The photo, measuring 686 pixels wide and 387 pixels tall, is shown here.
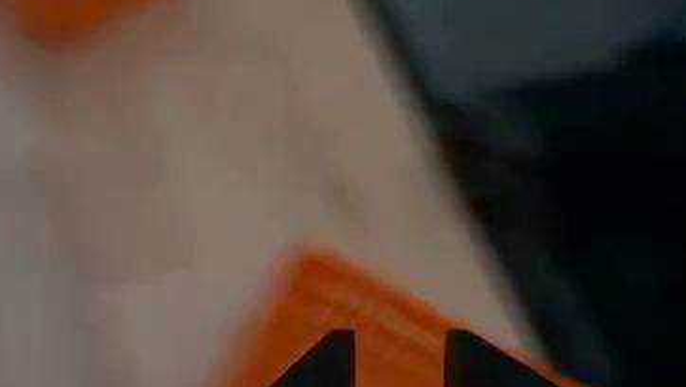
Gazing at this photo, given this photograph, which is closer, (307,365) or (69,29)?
(307,365)

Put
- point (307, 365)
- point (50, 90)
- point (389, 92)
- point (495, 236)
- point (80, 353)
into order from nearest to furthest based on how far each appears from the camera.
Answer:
point (307, 365) < point (80, 353) < point (50, 90) < point (495, 236) < point (389, 92)

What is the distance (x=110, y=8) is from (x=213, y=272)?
15.8cm

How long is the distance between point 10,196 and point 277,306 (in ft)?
0.478

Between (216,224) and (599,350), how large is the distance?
222 mm

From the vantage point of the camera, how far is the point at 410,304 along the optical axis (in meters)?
0.263

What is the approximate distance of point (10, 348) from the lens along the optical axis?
0.259 meters

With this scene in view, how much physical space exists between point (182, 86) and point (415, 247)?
0.156 m

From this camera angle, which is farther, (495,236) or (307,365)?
(495,236)

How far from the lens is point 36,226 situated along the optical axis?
288 mm

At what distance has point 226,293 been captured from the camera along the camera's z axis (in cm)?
29.6

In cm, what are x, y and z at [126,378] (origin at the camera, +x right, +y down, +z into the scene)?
(-9.6, 8.2, 26.5)

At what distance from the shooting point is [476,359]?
9.0cm

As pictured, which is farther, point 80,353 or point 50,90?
point 50,90

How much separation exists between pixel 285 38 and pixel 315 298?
0.184 m

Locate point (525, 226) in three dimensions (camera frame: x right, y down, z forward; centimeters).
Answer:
(10.1, 1.9, 33.6)

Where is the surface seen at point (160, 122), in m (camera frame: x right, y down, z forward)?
(-0.097, -0.037, 0.333)

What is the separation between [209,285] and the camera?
0.296 meters

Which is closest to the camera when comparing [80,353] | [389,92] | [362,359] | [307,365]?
[307,365]

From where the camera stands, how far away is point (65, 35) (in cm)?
34.1

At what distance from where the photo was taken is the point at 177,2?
374 millimetres

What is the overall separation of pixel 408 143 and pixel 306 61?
0.079m

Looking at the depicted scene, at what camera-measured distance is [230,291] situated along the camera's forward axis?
11.68 inches
